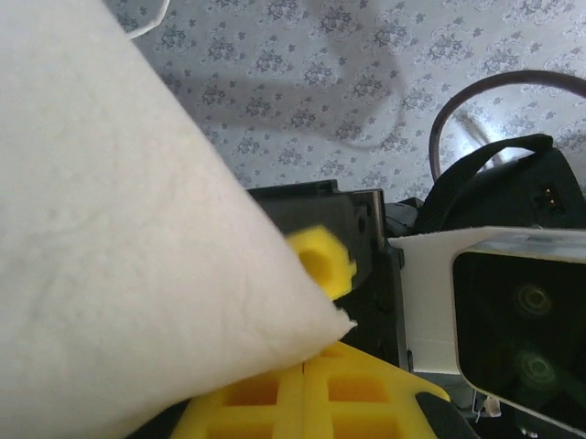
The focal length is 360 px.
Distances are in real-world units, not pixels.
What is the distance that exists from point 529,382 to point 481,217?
0.281ft

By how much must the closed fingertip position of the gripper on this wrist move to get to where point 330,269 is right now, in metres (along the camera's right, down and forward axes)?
(0.008, -0.022, 0.005)

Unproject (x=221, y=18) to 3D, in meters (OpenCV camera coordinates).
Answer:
(-0.126, -0.332, 0.588)

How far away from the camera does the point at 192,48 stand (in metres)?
0.628

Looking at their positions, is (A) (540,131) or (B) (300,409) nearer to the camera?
(B) (300,409)

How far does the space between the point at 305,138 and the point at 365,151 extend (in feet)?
0.387

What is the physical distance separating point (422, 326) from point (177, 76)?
2.221ft

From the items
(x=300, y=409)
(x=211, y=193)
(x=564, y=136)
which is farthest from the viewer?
(x=564, y=136)

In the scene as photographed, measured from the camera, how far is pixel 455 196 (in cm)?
16.8

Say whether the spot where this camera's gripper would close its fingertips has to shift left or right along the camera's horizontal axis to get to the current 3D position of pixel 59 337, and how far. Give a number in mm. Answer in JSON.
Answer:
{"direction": "left", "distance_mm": 49}

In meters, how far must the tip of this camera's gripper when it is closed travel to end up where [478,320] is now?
0.051

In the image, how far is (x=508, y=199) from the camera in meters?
0.158

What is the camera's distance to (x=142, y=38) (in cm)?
63.4

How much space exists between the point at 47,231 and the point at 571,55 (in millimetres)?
688

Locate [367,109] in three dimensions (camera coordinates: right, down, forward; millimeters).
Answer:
(124, -196, 633)

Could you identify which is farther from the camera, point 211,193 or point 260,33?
point 260,33

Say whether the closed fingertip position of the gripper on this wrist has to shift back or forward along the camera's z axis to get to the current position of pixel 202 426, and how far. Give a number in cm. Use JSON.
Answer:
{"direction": "back", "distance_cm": 3.6}

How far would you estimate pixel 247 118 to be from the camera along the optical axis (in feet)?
2.263

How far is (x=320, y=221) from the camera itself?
0.098 meters

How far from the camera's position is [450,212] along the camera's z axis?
169 millimetres

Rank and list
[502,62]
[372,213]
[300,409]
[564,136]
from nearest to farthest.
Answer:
1. [300,409]
2. [372,213]
3. [502,62]
4. [564,136]

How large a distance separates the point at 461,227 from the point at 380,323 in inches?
2.80

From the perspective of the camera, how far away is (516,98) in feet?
1.883

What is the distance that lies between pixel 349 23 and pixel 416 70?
131mm

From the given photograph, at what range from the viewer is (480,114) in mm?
601

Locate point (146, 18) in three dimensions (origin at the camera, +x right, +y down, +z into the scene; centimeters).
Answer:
(-26.1, -34.7, 61.2)

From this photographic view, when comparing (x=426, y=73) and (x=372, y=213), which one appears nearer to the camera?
(x=372, y=213)
